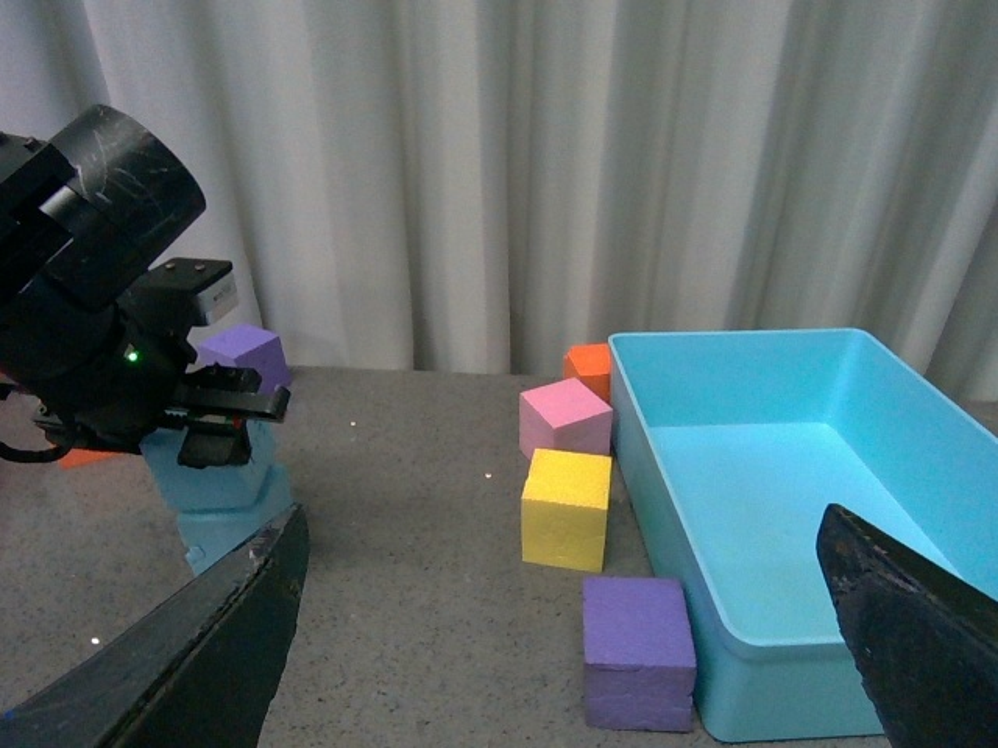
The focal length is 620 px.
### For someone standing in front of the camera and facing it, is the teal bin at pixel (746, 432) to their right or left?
Left.

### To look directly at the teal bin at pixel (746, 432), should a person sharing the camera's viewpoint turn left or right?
Right.

